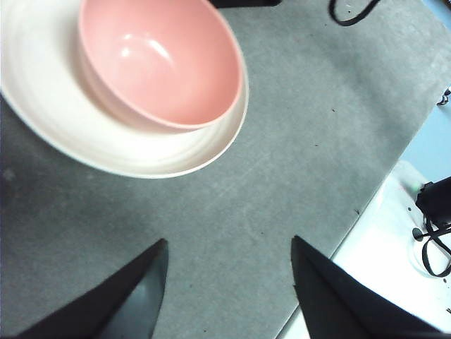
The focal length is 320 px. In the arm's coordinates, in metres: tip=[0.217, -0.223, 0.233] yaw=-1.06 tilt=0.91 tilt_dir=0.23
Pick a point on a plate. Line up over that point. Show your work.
Plate: pixel (106, 145)
Going straight down, the gripper lands at: (156, 306)
Gap right in the image ≈ -0.067 m
Gap up in the image ≈ 0.133 m
Image right, in the arm's axes = (cos(yaw), sin(yaw)) = (cos(-1.06), sin(-1.06)) = (0.489, -0.872)
Image up, in the arm's axes = (-sin(yaw), cos(yaw)) = (0.872, 0.489)
Move = gap right × image right + gap up × image up = -0.067 × (0.489, -0.872) + 0.133 × (0.872, 0.489) = (0.083, 0.123) m
Goal = tip + move = (0.217, -0.223) + (0.083, 0.123) = (0.300, -0.100) m
Distance to move = √(0.083² + 0.123²) = 0.148 m
Already lined up (within 0.02 m)? 0.148 ≥ 0.02, so no
